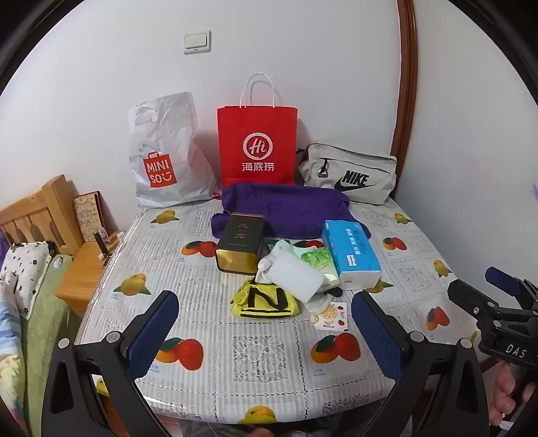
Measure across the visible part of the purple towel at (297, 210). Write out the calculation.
Physical span ~ 33.8 cm
Edge pixels: (224, 209), (349, 212)
Apparent span = sqrt((349 - 224)**2 + (212 - 209)**2) = 125 px
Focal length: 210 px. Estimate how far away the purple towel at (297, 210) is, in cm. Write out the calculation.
Distance = focal length * physical span / apparent span = 210 * 33.8 / 125 = 56.8 cm
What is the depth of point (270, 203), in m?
0.605
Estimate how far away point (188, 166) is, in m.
0.495
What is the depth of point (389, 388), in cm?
20.7
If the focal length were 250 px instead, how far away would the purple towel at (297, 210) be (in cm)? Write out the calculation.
Distance = focal length * physical span / apparent span = 250 * 33.8 / 125 = 67.6 cm
